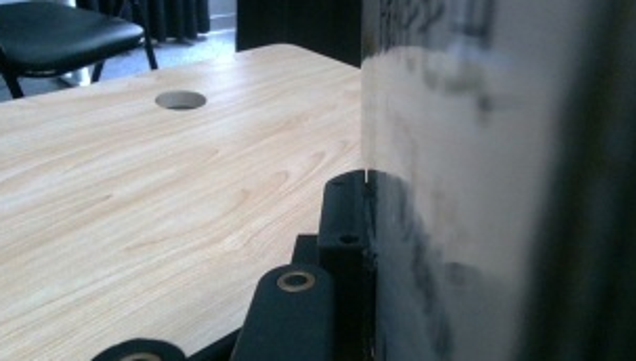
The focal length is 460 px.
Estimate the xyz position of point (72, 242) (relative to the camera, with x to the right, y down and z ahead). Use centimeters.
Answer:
(-14.9, 3.8, 28.8)

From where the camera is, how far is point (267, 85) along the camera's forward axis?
0.539m

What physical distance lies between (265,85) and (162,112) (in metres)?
0.132

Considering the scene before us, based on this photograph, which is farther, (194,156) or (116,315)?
(194,156)

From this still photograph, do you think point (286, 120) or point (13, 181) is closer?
point (13, 181)

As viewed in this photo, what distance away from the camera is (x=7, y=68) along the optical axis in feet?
3.185

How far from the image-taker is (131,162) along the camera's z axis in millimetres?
372

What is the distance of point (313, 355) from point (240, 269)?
0.727ft

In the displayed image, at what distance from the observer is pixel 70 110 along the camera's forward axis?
0.437 metres

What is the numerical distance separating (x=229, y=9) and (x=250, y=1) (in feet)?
4.013

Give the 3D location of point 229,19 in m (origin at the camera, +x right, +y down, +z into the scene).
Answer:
(-0.498, -0.919, 2.690)

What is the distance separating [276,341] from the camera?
0.068 m

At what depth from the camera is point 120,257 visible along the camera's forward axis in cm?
28.1

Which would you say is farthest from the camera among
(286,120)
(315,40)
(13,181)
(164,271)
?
(315,40)

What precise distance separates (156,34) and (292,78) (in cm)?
200.9

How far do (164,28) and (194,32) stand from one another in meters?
0.179

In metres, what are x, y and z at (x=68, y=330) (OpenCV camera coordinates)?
(-0.124, 0.075, 0.234)

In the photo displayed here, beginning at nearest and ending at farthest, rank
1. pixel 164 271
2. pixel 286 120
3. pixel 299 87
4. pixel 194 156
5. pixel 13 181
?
pixel 164 271
pixel 13 181
pixel 194 156
pixel 286 120
pixel 299 87

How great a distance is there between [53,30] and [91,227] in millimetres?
1021

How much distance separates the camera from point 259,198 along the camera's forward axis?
346 mm

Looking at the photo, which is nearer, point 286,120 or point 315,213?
point 315,213

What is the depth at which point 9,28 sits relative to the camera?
3.599 feet

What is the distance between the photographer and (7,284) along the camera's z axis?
0.257 m
